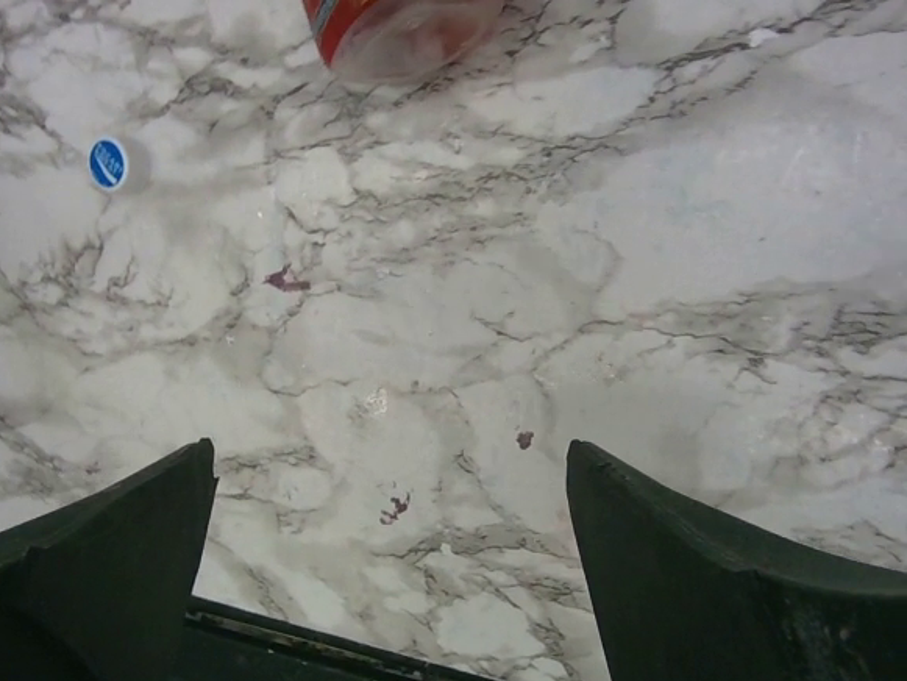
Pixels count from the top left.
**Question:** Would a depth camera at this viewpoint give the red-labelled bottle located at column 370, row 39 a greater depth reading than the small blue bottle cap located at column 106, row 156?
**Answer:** No

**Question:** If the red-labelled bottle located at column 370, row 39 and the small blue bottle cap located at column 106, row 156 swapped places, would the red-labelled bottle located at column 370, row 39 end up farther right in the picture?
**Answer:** No

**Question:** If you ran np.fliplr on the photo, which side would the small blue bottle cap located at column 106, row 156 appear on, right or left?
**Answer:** Right

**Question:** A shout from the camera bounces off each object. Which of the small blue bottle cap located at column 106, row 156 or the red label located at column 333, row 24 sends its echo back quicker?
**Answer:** The red label

